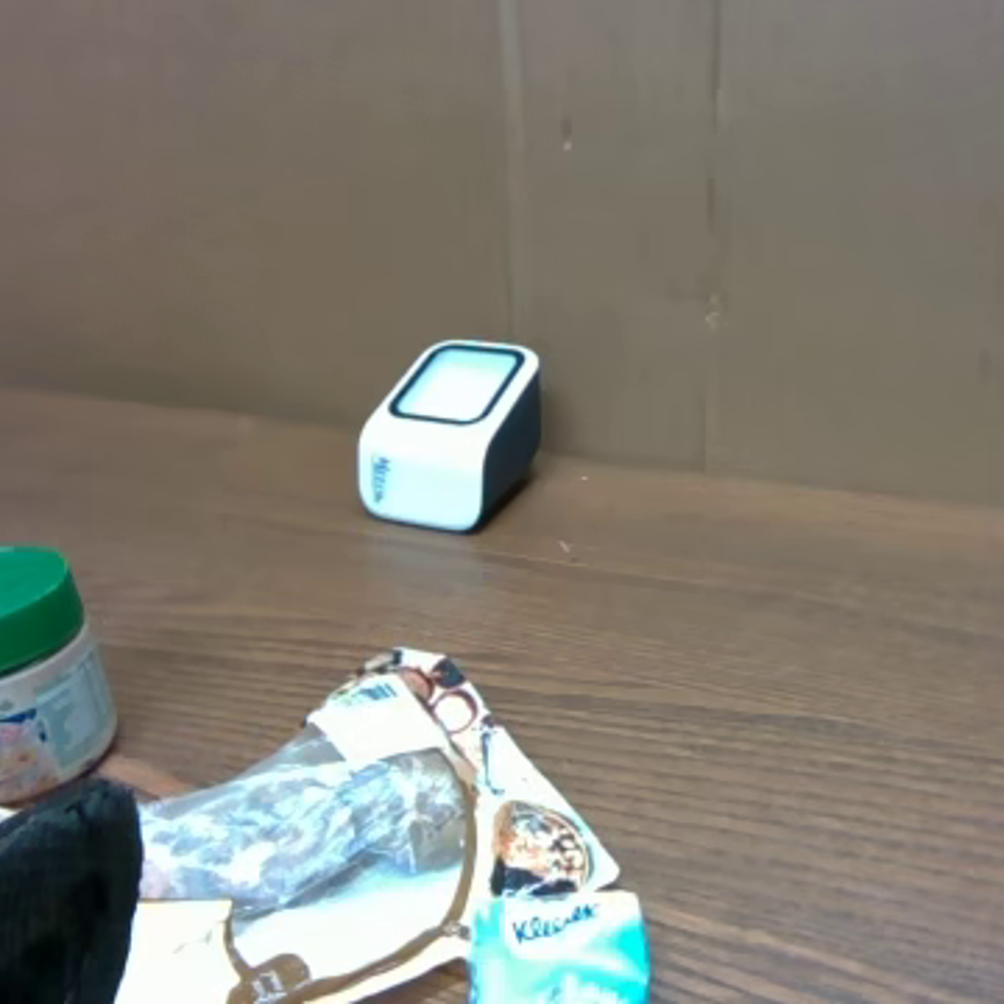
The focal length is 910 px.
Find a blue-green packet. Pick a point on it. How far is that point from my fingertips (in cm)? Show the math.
Where the fingertips would meet: at (606, 830), depth: about 9.5 cm
Blue-green packet: at (556, 944), depth: about 26.3 cm
Ahead = object depth - fingertip depth = 26.3 - 9.5 = 16.8 cm
Right of the fingertips: about -1.5 cm
Down from the fingertips: about 9.5 cm
Straight-line distance = sqrt(ahead^2 + right^2 + down^2) = sqrt(16.8^2 + (-1.5)^2 + 9.5^2) = 19.4 cm
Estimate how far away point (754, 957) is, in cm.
29.4
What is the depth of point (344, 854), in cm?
30.4
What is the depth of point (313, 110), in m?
0.660
